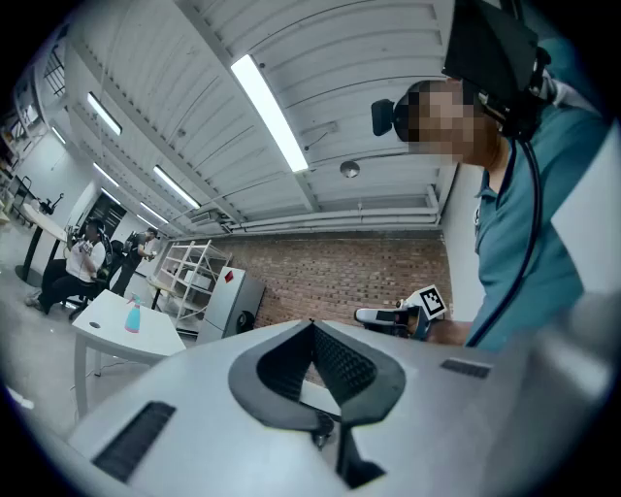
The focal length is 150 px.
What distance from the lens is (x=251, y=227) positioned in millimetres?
2888

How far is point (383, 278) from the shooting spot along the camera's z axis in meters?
1.730

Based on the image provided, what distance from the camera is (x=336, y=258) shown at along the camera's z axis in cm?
212.2

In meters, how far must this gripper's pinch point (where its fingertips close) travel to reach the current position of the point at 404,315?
0.237

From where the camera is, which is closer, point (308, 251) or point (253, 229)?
point (308, 251)

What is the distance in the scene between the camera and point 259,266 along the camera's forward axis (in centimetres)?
265.9

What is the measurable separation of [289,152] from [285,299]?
190.9cm

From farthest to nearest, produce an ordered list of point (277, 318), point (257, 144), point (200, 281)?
1. point (200, 281)
2. point (277, 318)
3. point (257, 144)

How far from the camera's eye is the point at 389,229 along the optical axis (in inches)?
77.74

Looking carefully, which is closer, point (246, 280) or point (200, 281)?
point (246, 280)

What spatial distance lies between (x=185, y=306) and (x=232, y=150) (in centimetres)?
280.2

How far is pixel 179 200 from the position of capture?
325.2 cm

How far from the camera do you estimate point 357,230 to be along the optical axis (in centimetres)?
218.8

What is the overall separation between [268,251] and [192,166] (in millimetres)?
2203

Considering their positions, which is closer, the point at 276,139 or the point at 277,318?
the point at 276,139

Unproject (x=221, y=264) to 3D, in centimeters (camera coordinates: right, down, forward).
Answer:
(-208.8, 37.9, 319.9)

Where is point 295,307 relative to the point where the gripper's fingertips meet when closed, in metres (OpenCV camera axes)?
(-0.202, 0.782, 1.889)

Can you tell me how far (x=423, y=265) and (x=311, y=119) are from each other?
2.145 m

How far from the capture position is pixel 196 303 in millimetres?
2910

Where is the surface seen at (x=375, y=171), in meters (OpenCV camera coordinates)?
(0.834, -0.966, 1.612)

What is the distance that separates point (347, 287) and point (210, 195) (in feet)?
9.901

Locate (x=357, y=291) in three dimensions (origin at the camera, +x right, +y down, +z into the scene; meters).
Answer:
(0.618, 0.550, 1.779)

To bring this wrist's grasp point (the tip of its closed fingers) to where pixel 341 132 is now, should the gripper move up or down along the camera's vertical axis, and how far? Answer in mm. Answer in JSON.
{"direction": "up", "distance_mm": 1292}

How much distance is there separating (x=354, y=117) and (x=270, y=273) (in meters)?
2.459

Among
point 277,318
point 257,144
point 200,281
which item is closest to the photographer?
point 257,144

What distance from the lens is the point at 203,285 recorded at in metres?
2.567

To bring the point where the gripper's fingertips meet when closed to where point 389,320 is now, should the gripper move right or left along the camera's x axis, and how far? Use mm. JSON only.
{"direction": "right", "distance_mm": 146}
